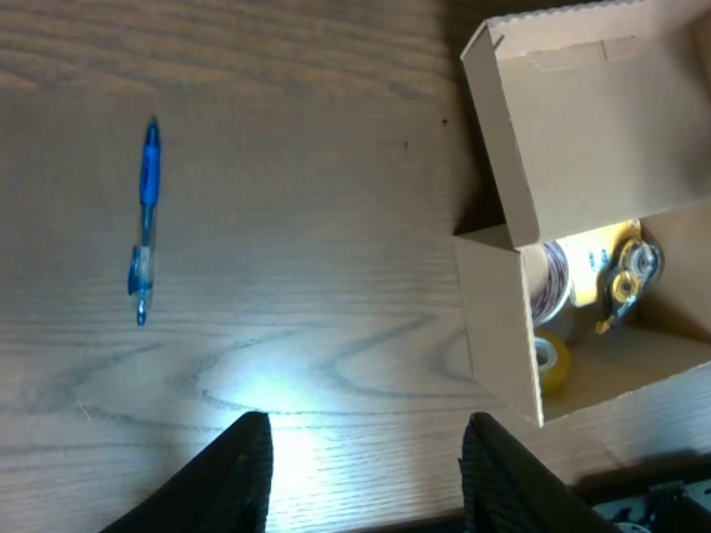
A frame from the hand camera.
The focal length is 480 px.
How distant is the spot at pixel (x=461, y=410) from the spot at pixel (x=3, y=298)? Measured in 3D, the distance from the spot at pixel (x=3, y=298) to the spot at pixel (x=461, y=410) is 37.4 cm.
Estimate the real-world distance between the spot at pixel (x=99, y=438) and the spot at pixel (x=58, y=308). The straight-line distance between the spot at pixel (x=99, y=438) and the spot at pixel (x=58, y=308) is 10.4 cm.
From the camera's point of view, which is nearer: the spot at pixel (x=3, y=298) or the spot at pixel (x=461, y=410)? Looking at the spot at pixel (x=3, y=298) and the spot at pixel (x=461, y=410), what sits nearer the lens is the spot at pixel (x=3, y=298).
What is the depth value of the spot at pixel (x=520, y=228)? The depth of the spot at pixel (x=520, y=228) is 30.5 cm.
Estimate the camera's range to the spot at pixel (x=99, y=438). The spot at pixel (x=99, y=438) is at a depth of 36.3 cm.
Give me the depth of the spot at pixel (x=36, y=138). Measured from the camera, the spot at pixel (x=36, y=138) is 31.9 cm away.
Tell me the distance between the spot at pixel (x=36, y=138) and the spot at pixel (x=520, y=228). As the crow flies, the spot at pixel (x=36, y=138) to the spot at pixel (x=520, y=228) is 32.3 cm.
